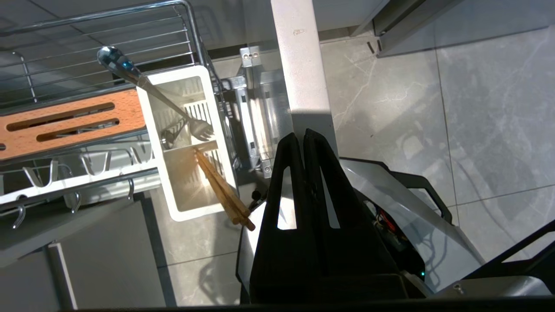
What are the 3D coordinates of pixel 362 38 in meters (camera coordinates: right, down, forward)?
(0.270, -0.388, 0.893)

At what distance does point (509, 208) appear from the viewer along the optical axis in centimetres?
103.4

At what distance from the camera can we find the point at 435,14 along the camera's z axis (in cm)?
62.3

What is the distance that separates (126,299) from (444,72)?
3.698 feet

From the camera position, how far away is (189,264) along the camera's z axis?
0.96 metres

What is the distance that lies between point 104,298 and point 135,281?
0.16 meters

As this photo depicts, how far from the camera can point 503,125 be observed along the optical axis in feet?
3.21

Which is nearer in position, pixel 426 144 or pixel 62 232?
pixel 62 232

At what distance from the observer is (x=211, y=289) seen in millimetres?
992

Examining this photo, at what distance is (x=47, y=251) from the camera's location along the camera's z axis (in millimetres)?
445

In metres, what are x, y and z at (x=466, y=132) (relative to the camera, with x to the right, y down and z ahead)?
(0.649, -0.096, 0.963)

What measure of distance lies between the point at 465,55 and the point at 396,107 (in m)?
0.29

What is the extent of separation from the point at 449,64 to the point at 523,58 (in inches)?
10.97

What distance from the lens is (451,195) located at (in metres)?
0.99

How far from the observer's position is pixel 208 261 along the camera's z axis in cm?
96.8

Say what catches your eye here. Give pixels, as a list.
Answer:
- white plastic utensil caddy (147, 108)
- long-handled silver metal spoon (149, 88)

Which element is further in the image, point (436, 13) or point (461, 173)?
point (461, 173)
